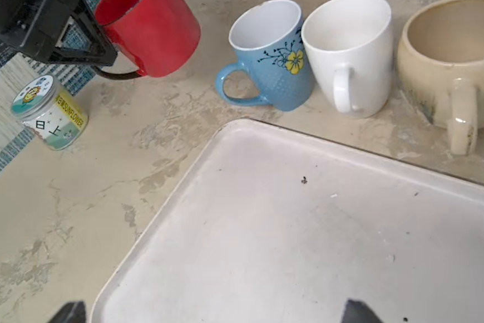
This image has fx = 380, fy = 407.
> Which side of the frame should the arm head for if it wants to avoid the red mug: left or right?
Right.
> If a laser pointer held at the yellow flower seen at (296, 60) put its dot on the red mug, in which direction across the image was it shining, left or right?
Left.
